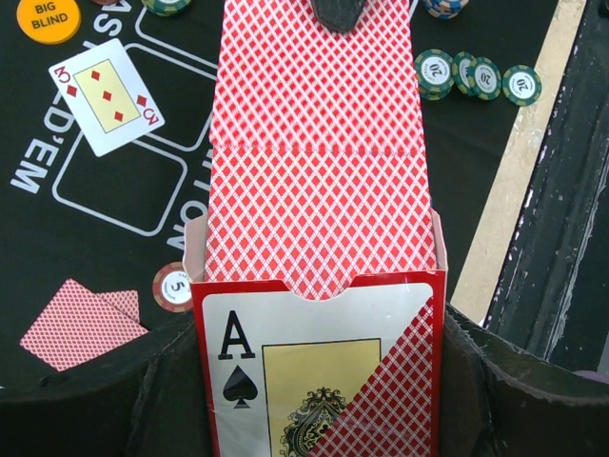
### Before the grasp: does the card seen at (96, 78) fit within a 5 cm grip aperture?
no

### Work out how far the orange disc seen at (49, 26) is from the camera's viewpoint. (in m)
0.344 m

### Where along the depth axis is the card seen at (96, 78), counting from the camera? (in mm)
346 mm

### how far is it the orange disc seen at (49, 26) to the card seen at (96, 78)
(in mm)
59 mm

